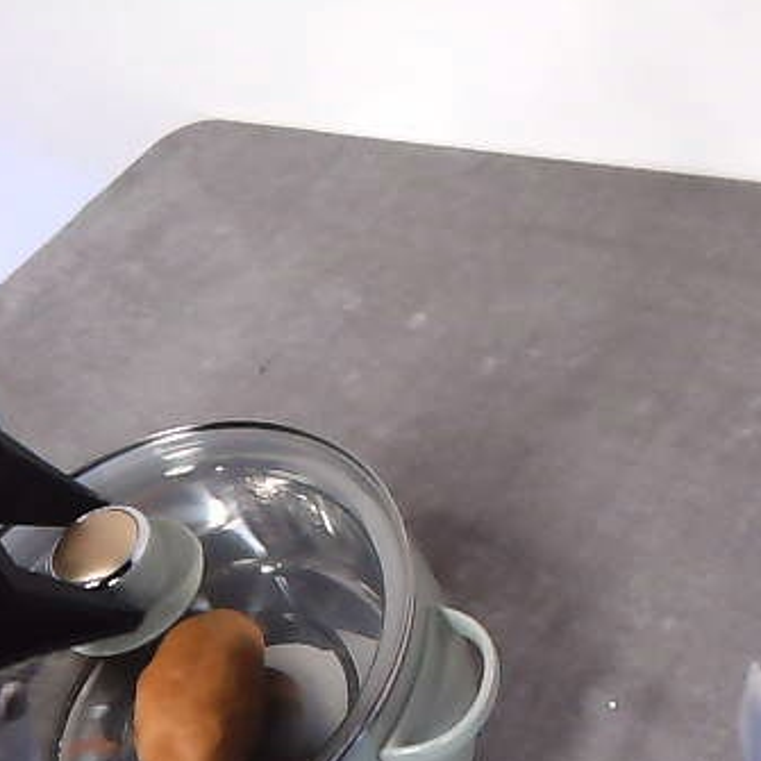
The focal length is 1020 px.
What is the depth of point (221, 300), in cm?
84.5
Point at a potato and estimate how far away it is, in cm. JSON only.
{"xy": [201, 698], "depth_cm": 46.5}
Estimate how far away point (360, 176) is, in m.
0.91
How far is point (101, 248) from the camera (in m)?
0.95
